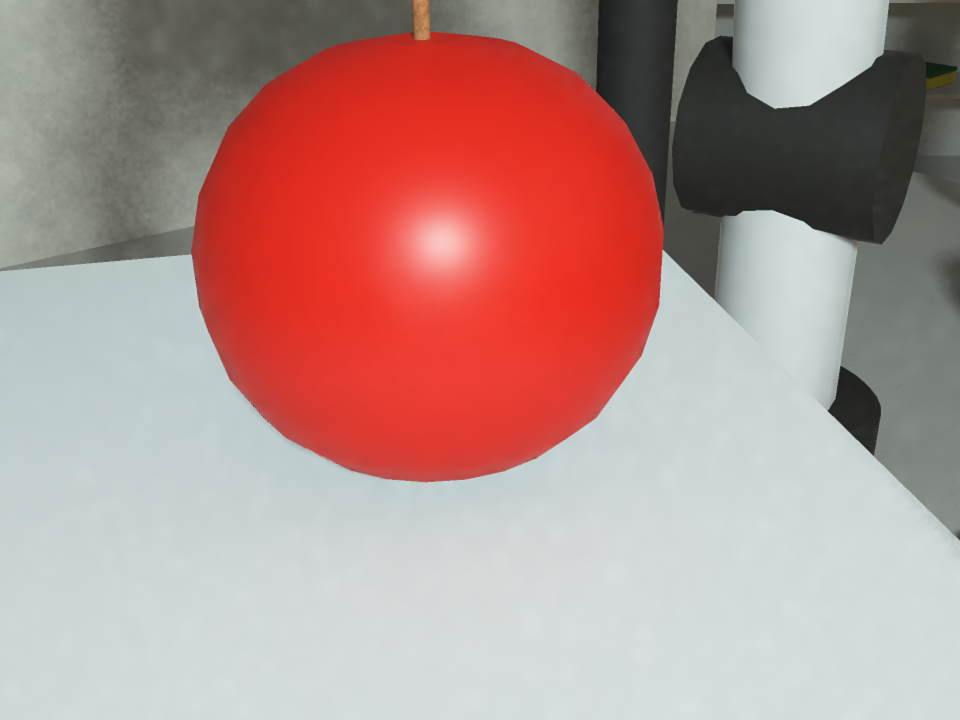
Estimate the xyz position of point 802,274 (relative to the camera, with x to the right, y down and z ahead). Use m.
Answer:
(0.169, -0.045, 0.571)

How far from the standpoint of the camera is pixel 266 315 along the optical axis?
14.6 cm

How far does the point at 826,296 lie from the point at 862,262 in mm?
364

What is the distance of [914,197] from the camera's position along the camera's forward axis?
1063mm

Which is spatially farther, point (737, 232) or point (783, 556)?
point (737, 232)

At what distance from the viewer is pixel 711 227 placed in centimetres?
99.7

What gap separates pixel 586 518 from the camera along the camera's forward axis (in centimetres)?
16.7

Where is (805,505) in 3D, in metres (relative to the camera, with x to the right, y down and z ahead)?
(0.051, 0.023, 0.170)

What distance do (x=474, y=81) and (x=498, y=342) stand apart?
36mm

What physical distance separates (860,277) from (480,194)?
80.9 cm

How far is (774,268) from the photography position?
1.881 ft

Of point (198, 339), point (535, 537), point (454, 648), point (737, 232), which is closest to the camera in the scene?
point (454, 648)

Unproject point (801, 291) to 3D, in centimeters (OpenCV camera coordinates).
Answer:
(17.0, -3.6, 57.6)

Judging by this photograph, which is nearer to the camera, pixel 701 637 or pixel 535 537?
pixel 701 637

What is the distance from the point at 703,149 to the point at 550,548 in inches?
16.94

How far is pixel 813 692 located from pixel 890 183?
464 millimetres

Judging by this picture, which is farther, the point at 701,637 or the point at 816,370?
the point at 816,370

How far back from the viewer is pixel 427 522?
0.548ft

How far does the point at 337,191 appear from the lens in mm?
139

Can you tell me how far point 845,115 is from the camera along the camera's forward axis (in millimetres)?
519

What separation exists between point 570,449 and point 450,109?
6.7cm

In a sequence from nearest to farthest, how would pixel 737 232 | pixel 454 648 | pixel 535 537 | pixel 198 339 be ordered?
pixel 454 648
pixel 535 537
pixel 198 339
pixel 737 232

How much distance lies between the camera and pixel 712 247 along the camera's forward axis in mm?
951
